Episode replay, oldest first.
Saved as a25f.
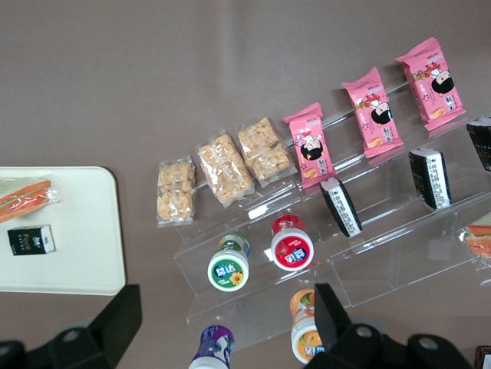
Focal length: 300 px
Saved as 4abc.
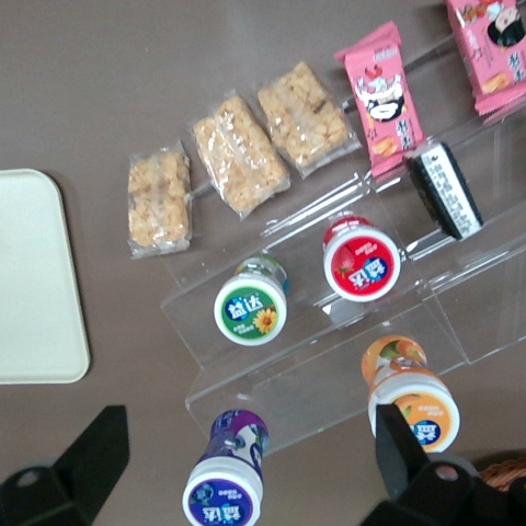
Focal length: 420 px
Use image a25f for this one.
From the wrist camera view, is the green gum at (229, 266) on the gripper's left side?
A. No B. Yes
B
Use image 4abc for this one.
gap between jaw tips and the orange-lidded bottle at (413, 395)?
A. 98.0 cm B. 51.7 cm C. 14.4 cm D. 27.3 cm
C
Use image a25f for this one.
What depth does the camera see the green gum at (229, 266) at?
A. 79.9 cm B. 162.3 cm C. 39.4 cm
C
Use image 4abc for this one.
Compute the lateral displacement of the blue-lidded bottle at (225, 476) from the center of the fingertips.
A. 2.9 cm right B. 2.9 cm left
B
